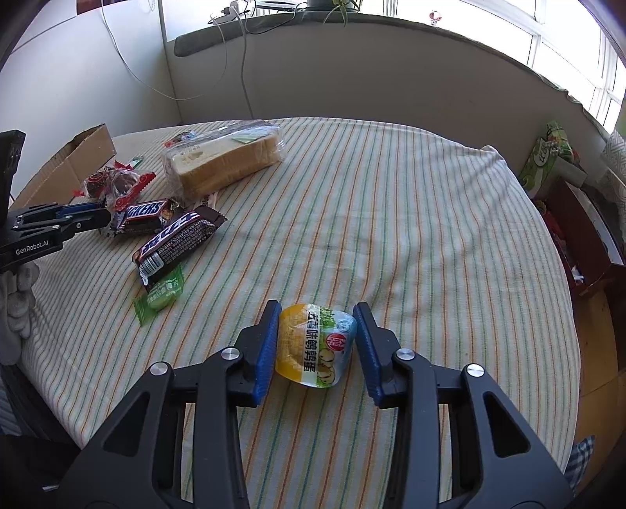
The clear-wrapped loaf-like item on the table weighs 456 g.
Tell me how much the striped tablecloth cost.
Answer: The photo doesn't show what the tablecloth cost, so I can't tell.
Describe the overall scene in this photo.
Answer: A black gripper with blue-lined fingers is positioned around a small yellow and blue package on a table covered with a striped cloth. Several wrapped snacks, a clear-wrapped loaf-like item and a cardboard box are on the left side of the table. Bright windows are in the background, and another gripper is partly visible at the left edge.
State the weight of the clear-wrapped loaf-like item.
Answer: 456 g
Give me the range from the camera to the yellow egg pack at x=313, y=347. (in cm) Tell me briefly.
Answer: Approximately 10.1 cm.
